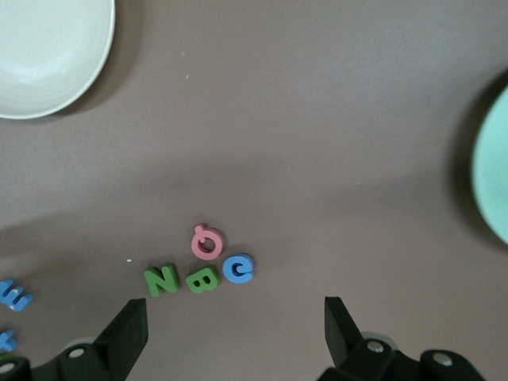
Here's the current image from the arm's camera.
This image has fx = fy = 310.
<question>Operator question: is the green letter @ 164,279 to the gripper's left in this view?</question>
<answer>Yes</answer>
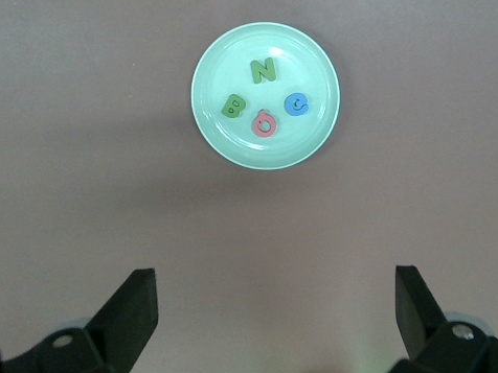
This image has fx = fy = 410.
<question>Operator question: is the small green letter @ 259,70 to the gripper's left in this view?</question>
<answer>Yes</answer>
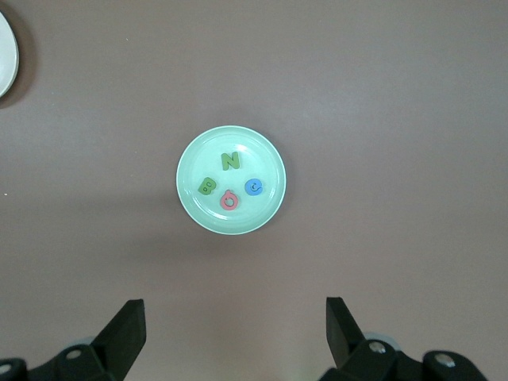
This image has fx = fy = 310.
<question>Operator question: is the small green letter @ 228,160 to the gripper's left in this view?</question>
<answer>Yes</answer>
